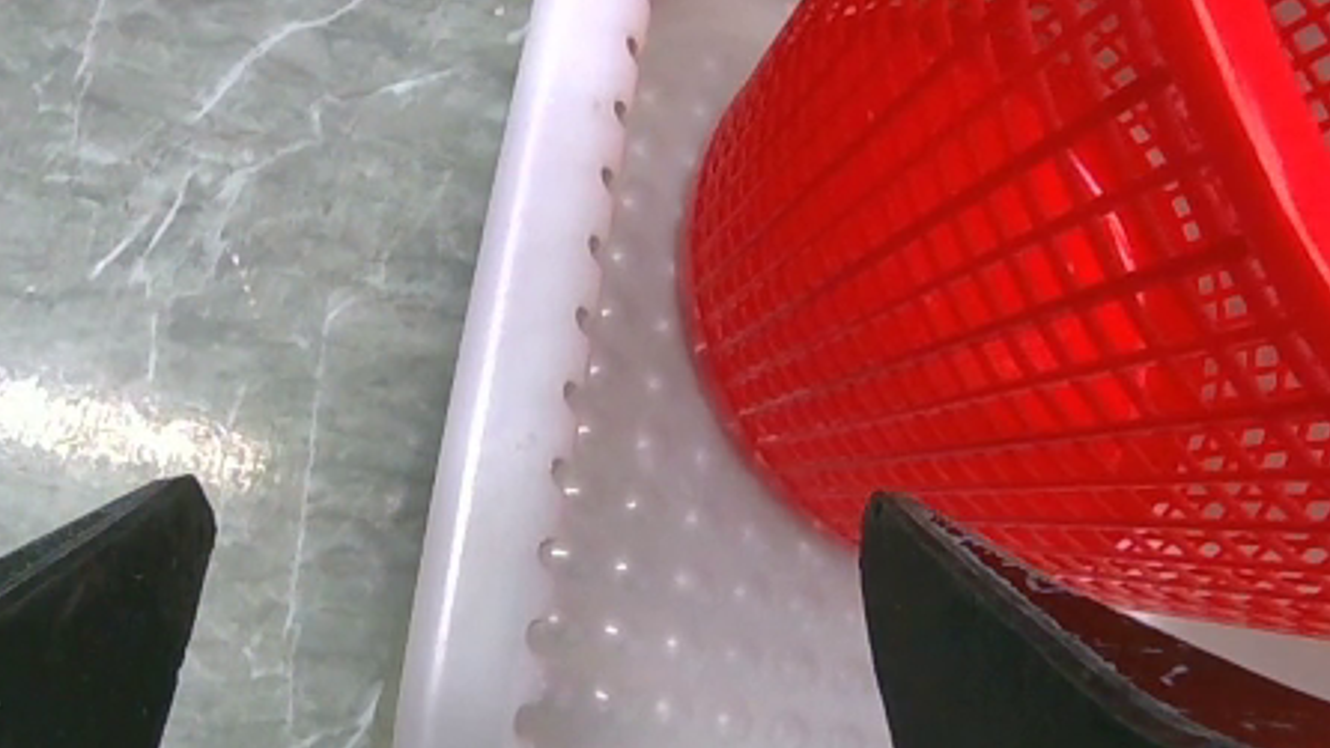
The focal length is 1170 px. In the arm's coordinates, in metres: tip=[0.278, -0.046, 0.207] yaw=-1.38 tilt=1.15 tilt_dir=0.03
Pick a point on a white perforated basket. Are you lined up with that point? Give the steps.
White perforated basket: pixel (523, 549)
Spot straight below the gripper: (510, 520)
Gap right in the image ≈ 0.002 m
Gap up in the image ≈ -0.004 m
Image right, in the arm's axes = (cos(yaw), sin(yaw)) = (cos(-1.38), sin(-1.38)) = (0.190, -0.982)
Image up, in the arm's axes = (-sin(yaw), cos(yaw)) = (0.982, 0.190)
Move = gap right × image right + gap up × image up = 0.002 × (0.190, -0.982) + (-0.004) × (0.982, 0.190) = (-0.004, -0.003) m
Goal = tip + move = (0.278, -0.046) + (-0.004, -0.003) = (0.274, -0.049) m
Length of the move = √((-0.004)² + (-0.003)²) = 0.005 m
Lined up (within 0.02 m)? 0.005 < 0.02, so yes
